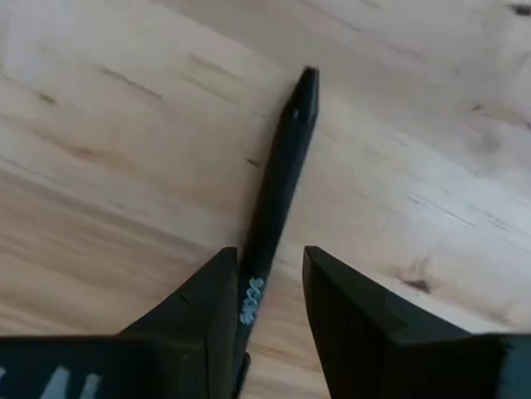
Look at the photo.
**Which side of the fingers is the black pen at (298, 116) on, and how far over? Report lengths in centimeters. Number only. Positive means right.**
0.6

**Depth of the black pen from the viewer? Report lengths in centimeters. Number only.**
9.7

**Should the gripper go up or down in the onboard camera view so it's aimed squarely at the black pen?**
up

